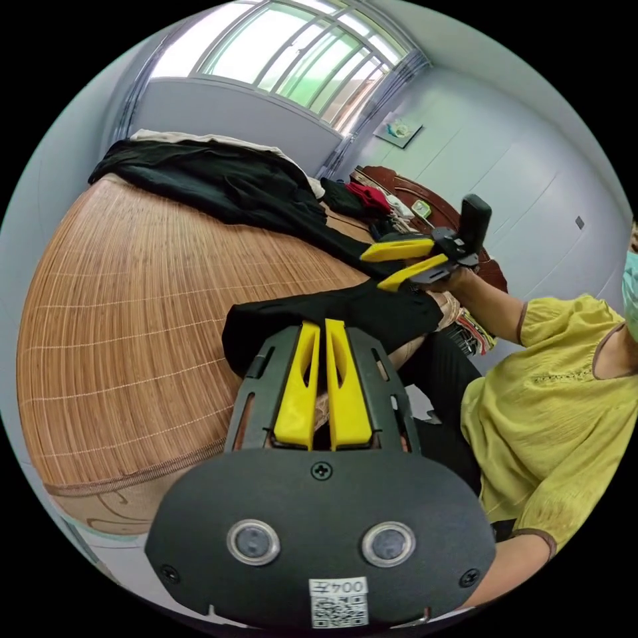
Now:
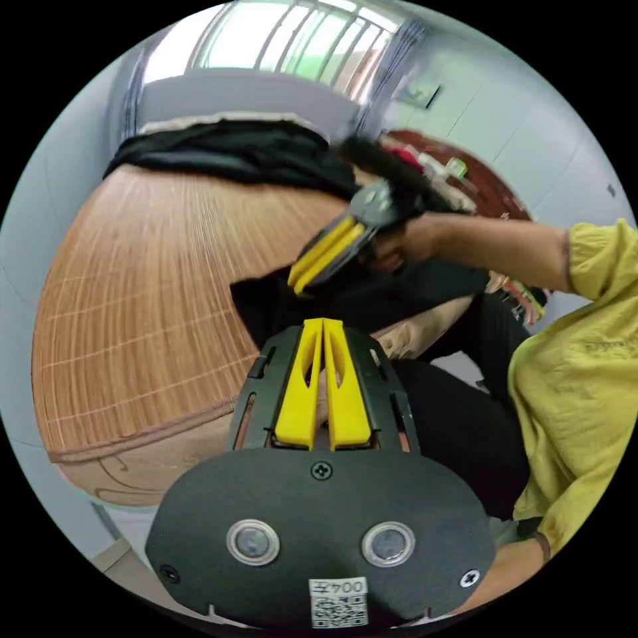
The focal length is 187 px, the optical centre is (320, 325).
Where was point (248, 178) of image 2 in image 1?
[229, 216]
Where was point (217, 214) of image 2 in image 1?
[198, 255]
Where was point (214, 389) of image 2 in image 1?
[206, 433]
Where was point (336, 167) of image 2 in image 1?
[310, 208]
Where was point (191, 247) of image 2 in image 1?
[173, 291]
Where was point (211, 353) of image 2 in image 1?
[200, 402]
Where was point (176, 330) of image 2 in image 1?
[166, 379]
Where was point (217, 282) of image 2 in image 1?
[200, 334]
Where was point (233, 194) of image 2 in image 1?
[213, 232]
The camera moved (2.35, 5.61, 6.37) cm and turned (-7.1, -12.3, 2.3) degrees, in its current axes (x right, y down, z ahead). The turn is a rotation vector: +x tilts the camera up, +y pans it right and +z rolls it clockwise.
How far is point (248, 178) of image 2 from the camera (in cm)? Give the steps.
In image 1: (229, 216)
Lens distortion: too large to triangulate
Estimated depth: about 49.3 cm
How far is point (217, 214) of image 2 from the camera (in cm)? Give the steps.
In image 1: (198, 255)
Lens distortion: too large to triangulate
Estimated depth: about 39.4 cm
